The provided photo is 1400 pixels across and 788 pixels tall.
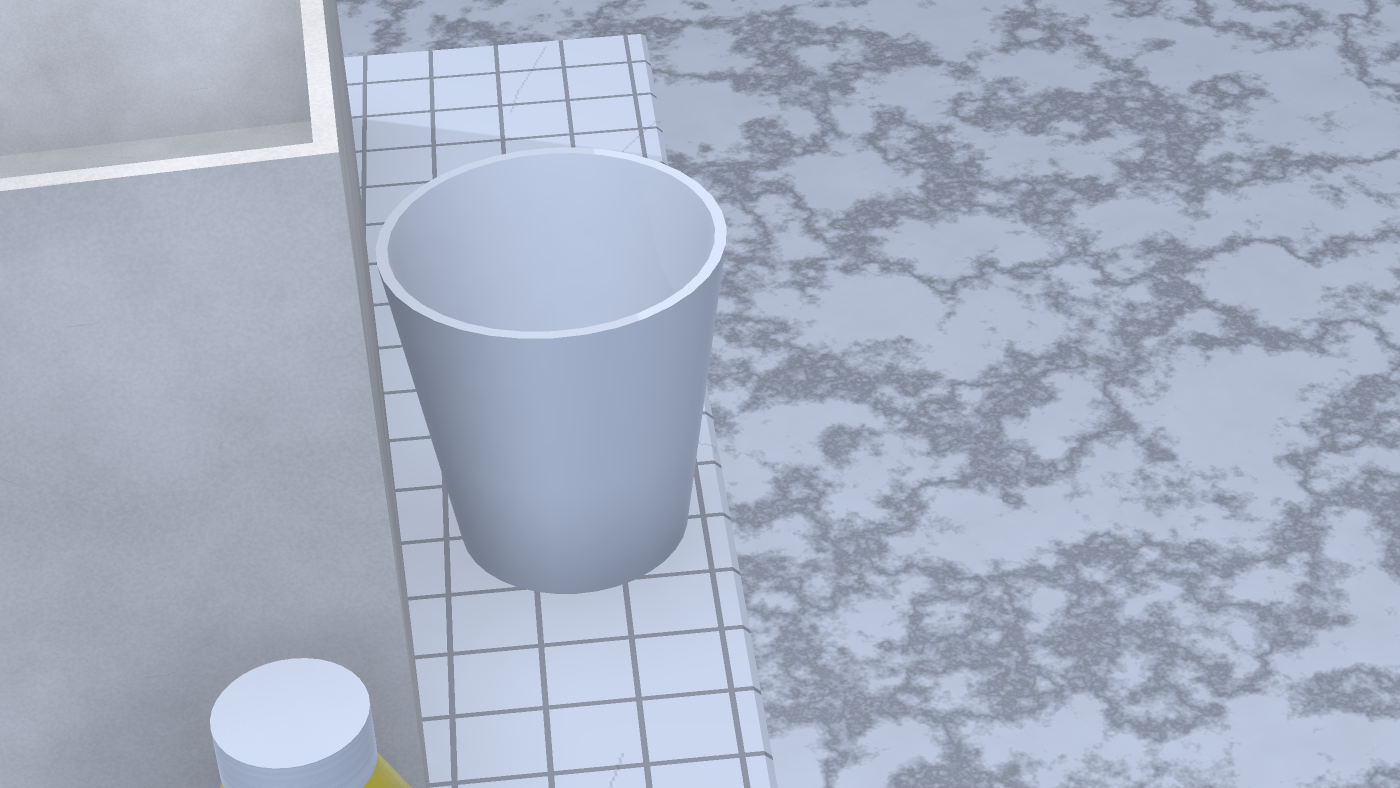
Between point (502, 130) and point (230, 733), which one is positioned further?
point (502, 130)

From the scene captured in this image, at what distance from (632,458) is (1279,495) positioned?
4.768ft

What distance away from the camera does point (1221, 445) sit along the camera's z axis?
6.839ft

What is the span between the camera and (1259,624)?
6.261 ft

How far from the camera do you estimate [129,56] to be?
2.839 ft

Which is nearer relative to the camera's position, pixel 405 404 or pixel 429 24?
pixel 405 404

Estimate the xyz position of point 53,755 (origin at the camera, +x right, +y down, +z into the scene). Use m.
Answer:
(-0.131, 0.073, 0.518)

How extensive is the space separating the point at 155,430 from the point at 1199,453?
1.680 m

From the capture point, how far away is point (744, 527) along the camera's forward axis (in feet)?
6.631

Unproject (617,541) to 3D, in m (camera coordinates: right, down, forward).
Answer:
(-0.022, 0.039, 0.677)

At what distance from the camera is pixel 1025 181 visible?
242.2 cm

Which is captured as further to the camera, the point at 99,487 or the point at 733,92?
the point at 733,92

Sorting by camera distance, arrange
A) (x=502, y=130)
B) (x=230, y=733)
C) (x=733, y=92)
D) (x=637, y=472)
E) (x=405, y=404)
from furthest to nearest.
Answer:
(x=733, y=92), (x=502, y=130), (x=405, y=404), (x=637, y=472), (x=230, y=733)

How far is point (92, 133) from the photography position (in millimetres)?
880

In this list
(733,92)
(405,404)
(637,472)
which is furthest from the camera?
(733,92)

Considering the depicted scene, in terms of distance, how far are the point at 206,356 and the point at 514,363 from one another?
16.6 centimetres

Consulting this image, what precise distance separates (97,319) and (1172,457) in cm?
168.8

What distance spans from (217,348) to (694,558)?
0.825 feet

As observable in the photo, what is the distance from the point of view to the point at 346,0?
276.7cm

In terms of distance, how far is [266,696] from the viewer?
0.486 metres

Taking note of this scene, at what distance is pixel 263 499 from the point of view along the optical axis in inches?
19.28

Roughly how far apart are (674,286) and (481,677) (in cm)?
11.8

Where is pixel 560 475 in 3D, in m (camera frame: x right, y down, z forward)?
(-0.036, 0.021, 0.655)
